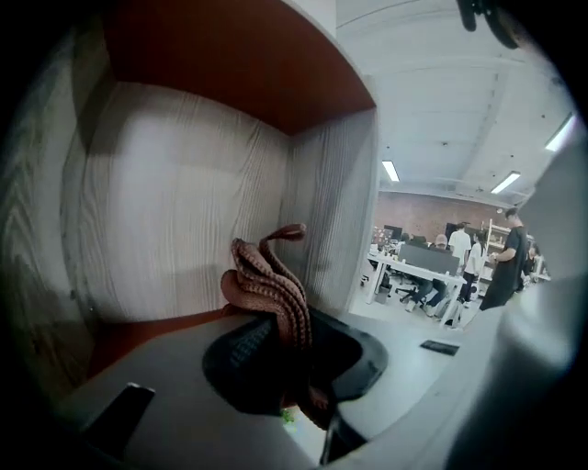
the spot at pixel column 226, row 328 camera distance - 0.060 meters
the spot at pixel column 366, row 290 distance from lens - 2.336 meters
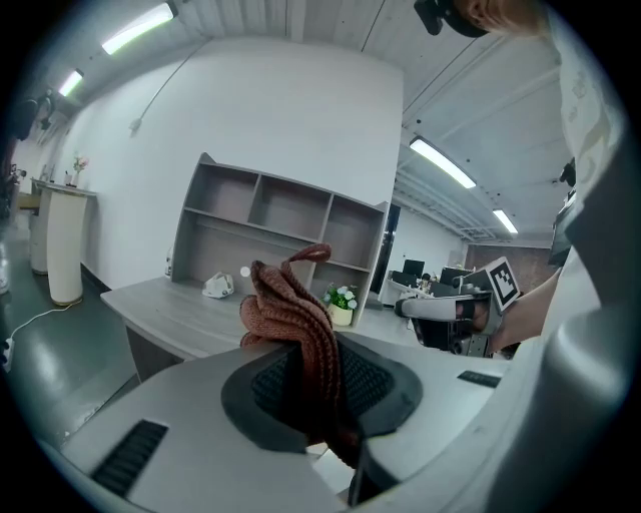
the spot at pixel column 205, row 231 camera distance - 0.649 meters
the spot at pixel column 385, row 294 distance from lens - 3.557 meters
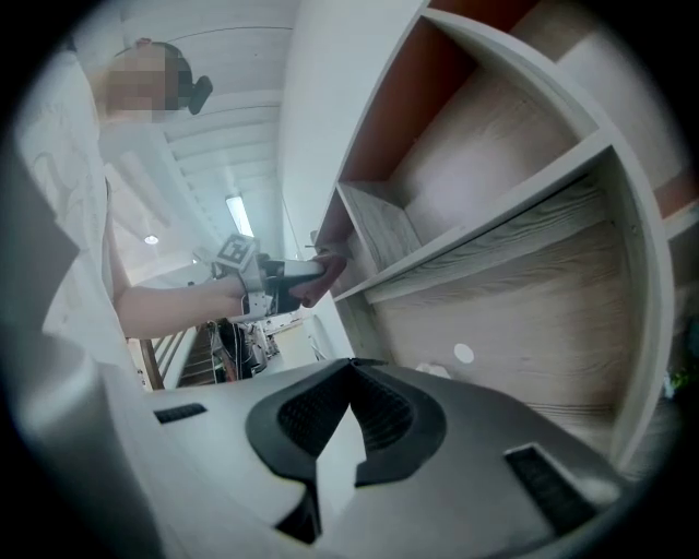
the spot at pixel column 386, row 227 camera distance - 0.317 meters
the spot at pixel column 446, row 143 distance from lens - 0.212 meters
